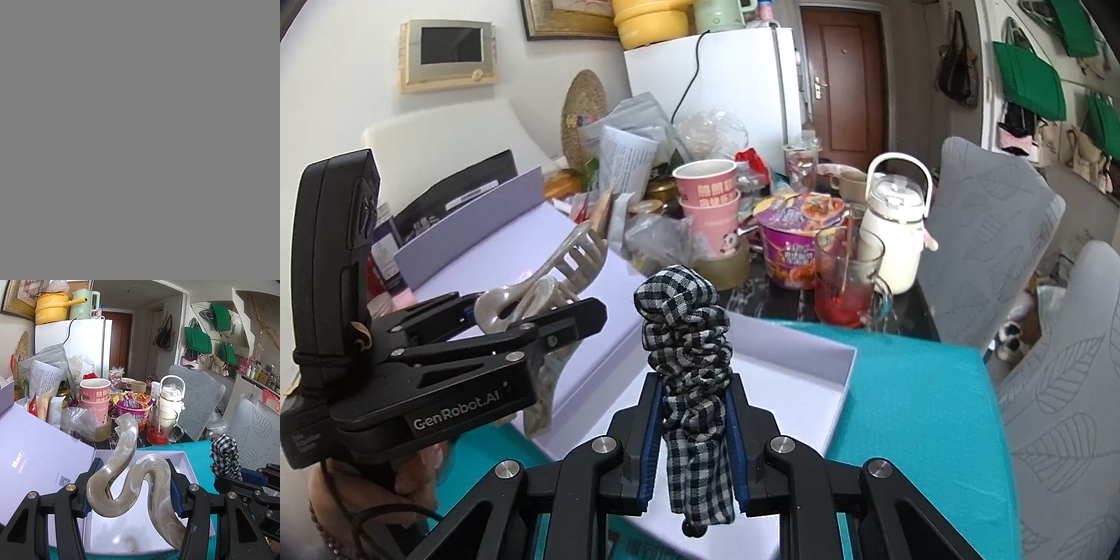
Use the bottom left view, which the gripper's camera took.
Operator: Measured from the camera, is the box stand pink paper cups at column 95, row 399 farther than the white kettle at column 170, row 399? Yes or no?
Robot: No.
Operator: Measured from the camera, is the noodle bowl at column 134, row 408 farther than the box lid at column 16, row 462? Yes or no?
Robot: Yes.
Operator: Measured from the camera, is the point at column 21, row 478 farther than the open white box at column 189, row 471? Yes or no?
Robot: No.
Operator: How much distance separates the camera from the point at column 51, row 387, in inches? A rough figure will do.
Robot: The camera is 14 inches from the point at column 51, row 387.
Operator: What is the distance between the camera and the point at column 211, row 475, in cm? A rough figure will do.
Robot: 32 centimetres from the camera.
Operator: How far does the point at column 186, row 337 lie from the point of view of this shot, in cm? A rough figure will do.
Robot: That's 146 centimetres.
